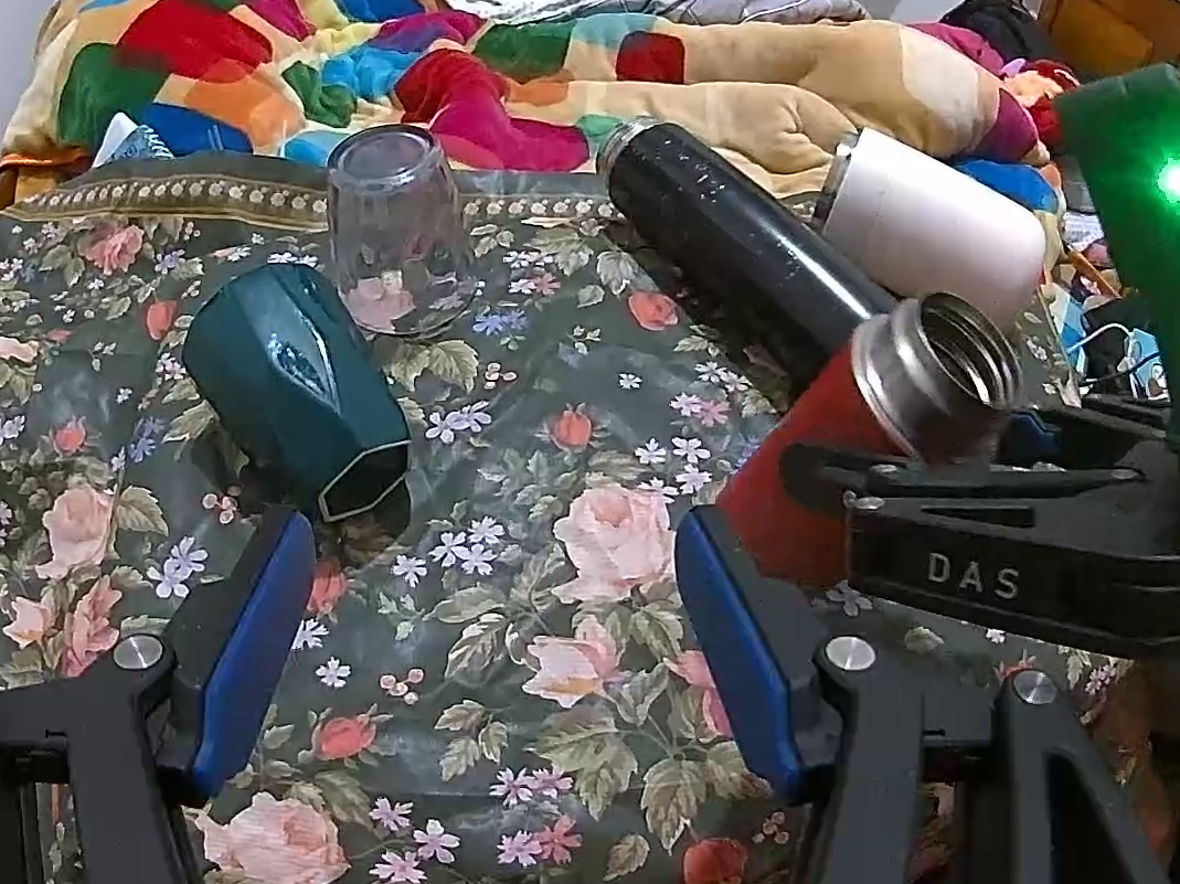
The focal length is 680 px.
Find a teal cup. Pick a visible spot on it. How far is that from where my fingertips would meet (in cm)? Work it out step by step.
Where the fingertips would meet: at (496, 523), depth ≈ 13.1 cm
Teal cup: at (303, 397), depth ≈ 22.9 cm
Ahead = object depth - fingertip depth = 22.9 - 13.1 = 9.8 cm
Right of the fingertips ≈ -6.7 cm
Down from the fingertips ≈ -1.7 cm
Distance = √(ahead² + right² + down²) = √(9.8² + (-6.7)² + (-1.7)²) = 12.0 cm
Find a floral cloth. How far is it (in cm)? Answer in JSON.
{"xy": [496, 552], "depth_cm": 24.8}
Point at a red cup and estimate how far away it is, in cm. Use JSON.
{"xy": [811, 415], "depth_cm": 18.3}
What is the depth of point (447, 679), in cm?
21.3
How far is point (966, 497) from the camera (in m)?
0.11
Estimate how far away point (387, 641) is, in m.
0.22
